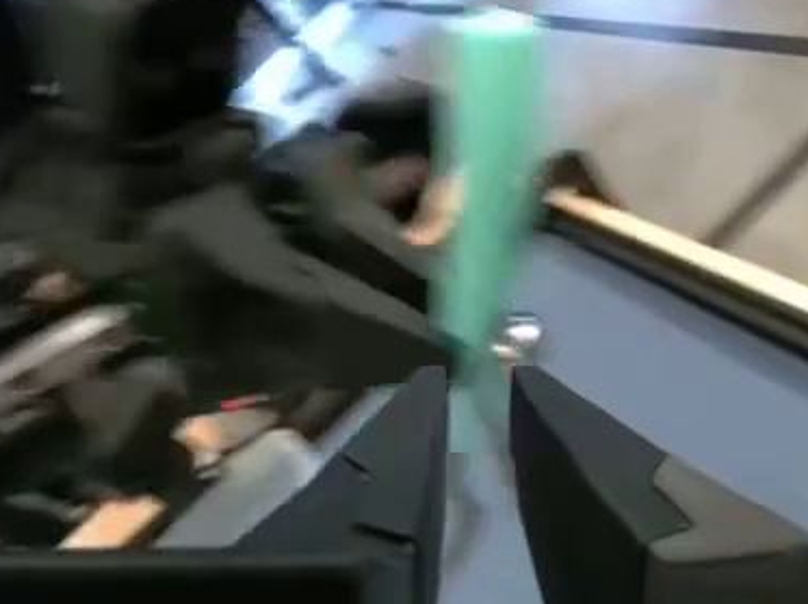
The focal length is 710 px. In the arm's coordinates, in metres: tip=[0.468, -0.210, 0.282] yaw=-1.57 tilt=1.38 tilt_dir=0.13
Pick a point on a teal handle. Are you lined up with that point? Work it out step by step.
Teal handle: at (492, 156)
Spot straight below the gripper: below the picture
Gap right in the picture: about 0.016 m
Gap up in the picture: about 0.039 m
Picture right, in the arm's axes = (cos(yaw), sin(yaw)) = (cos(-1.57), sin(-1.57)) = (0.001, -1.000)
Picture up, in the arm's axes = (-sin(yaw), cos(yaw)) = (1.000, 0.001)
Move = gap right * picture right + gap up * picture up = 0.016 * (0.001, -1.000) + 0.039 * (1.000, 0.001) = (0.039, -0.016) m
New position = tip + move = (0.468, -0.210) + (0.039, -0.016) = (0.507, -0.226) m
Distance to move = sqrt(0.039^2 + (-0.016)^2) = 0.042 m
Lined up (within 0.02 m)? 0.042 >= 0.02, so no
